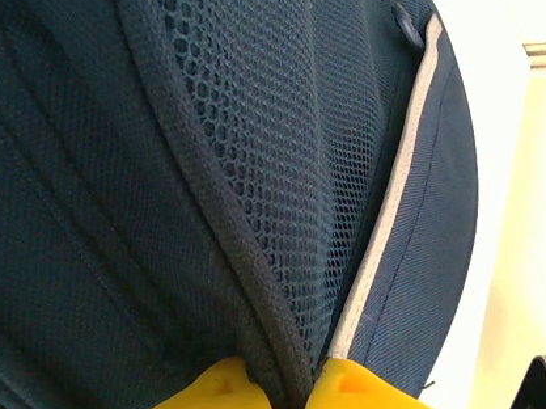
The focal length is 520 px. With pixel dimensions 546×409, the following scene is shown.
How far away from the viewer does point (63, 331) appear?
0.334ft

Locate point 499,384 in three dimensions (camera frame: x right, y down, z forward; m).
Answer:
(0.309, 0.245, 0.692)

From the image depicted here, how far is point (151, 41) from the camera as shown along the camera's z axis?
0.228 ft

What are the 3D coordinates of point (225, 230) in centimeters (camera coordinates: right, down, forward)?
(-0.7, 0.4, 7.5)

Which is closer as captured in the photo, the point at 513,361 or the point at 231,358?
the point at 231,358

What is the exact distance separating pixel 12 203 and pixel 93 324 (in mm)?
27

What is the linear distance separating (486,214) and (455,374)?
0.21 metres

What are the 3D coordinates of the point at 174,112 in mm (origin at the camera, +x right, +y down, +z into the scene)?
(-13, -13, 71)

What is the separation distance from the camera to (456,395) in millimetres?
652

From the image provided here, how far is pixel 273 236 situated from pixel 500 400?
0.73 metres

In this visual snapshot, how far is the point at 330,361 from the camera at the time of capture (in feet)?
0.29

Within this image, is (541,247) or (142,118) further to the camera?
(541,247)

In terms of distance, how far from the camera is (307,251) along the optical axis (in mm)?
87

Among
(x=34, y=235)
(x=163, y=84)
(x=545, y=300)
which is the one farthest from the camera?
(x=545, y=300)

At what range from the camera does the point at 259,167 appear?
8.1 centimetres

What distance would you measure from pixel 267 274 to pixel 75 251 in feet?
0.13

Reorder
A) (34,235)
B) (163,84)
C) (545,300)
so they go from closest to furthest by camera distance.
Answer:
(163,84) → (34,235) → (545,300)

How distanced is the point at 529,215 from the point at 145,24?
0.76 m

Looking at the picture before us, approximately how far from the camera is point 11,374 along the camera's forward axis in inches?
3.96

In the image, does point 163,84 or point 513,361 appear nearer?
point 163,84

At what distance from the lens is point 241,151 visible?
79mm

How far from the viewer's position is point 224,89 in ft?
0.26
